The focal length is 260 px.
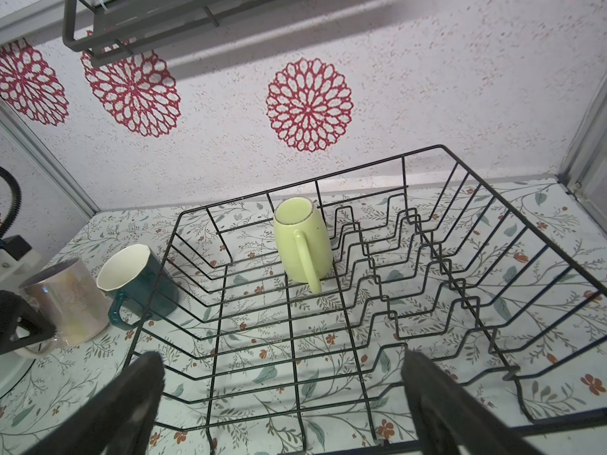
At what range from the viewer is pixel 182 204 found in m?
0.683

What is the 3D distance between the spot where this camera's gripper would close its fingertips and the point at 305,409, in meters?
0.251

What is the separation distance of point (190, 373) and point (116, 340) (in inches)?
6.77

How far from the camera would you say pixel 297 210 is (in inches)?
13.74

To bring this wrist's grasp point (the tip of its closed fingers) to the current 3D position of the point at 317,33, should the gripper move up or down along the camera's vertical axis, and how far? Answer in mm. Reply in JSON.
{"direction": "up", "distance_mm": 346}

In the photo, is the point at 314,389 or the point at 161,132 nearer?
the point at 314,389

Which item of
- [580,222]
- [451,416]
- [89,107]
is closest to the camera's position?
[451,416]

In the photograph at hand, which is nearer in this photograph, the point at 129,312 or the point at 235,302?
the point at 235,302

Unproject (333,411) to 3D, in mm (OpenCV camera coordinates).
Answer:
(33, 199, 302)

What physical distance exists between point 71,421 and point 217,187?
2.107 ft

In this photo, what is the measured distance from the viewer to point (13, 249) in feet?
1.073

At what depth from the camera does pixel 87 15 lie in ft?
1.331

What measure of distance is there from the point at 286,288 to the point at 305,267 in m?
0.104

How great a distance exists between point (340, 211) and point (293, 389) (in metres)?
0.313

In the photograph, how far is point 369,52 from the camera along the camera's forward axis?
0.423 meters

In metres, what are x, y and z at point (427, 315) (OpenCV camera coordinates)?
(0.164, 0.109, 0.357)

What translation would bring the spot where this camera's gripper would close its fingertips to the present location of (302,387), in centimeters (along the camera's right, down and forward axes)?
(0.6, 13.9, 22.9)

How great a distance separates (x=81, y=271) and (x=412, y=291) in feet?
1.670

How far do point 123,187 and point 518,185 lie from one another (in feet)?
3.069

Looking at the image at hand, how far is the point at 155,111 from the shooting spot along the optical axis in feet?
1.764

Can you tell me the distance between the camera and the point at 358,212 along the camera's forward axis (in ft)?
1.687

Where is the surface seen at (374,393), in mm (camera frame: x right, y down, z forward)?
(81, 180, 307)

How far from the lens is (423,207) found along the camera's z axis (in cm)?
49.1

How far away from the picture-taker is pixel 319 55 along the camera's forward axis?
0.434 metres

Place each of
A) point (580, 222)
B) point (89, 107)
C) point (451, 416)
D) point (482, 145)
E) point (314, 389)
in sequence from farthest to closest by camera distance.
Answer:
point (89, 107) → point (482, 145) → point (580, 222) → point (314, 389) → point (451, 416)

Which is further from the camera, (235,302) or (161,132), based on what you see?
(161,132)

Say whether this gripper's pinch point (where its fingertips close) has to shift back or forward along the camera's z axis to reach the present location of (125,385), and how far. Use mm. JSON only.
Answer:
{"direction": "back", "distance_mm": 23}
